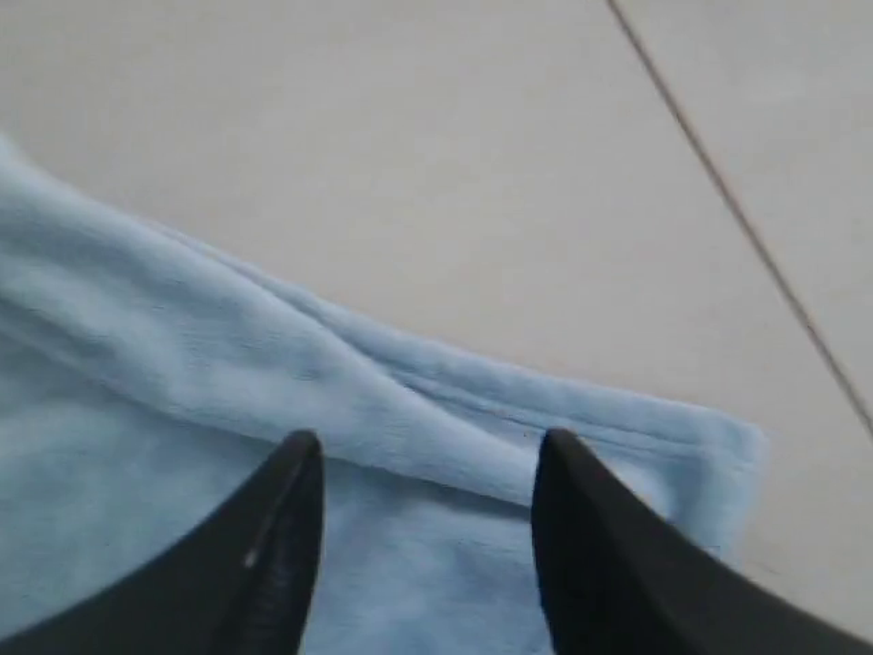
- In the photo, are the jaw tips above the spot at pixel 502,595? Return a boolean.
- True.
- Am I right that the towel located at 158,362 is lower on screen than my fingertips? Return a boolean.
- False.
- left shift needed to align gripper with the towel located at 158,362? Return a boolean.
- True
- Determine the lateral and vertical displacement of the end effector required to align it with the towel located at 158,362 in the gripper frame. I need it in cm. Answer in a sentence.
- To line the gripper up with the towel located at 158,362 in its own frame, it should move 12.0 cm left and 5.9 cm down.
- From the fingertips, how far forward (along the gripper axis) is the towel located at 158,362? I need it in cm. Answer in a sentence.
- The remaining forward travel before the fingers are even with the towel located at 158,362 is 17.2 cm.
